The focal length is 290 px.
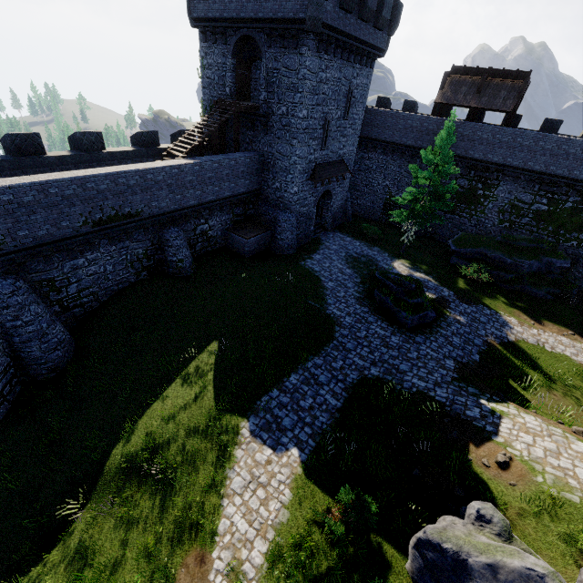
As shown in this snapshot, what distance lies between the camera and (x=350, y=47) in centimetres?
1998

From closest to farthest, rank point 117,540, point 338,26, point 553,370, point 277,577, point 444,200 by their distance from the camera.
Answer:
point 277,577 < point 117,540 < point 553,370 < point 338,26 < point 444,200

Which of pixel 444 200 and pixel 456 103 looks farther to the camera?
pixel 456 103

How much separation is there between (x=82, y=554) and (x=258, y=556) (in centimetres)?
570

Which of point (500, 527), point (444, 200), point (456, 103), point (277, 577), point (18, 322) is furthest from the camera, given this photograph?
point (456, 103)

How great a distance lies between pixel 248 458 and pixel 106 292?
12.8 m

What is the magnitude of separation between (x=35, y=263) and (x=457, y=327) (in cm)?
2273

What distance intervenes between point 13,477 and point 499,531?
1598 cm

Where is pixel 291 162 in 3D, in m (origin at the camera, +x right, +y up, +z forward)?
(0.03, 9.24, 20.89)

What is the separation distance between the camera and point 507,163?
80.0 ft

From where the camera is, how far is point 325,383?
13.3m

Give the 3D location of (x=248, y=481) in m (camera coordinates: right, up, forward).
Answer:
(-1.45, -6.38, 9.79)

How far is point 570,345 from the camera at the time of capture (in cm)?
1777

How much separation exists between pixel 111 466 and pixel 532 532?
43.6 feet

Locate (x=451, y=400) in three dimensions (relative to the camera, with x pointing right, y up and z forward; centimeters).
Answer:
(645, -439, 1176)

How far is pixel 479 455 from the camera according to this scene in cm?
959

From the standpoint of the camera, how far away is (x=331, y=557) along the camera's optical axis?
320 inches

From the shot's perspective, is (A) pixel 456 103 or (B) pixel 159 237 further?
(A) pixel 456 103

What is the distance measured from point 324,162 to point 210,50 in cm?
1128

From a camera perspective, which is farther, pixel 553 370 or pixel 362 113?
pixel 362 113

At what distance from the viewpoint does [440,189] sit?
21.6 m

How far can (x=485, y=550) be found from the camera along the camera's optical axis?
6.97 m

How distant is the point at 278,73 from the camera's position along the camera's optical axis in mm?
18797
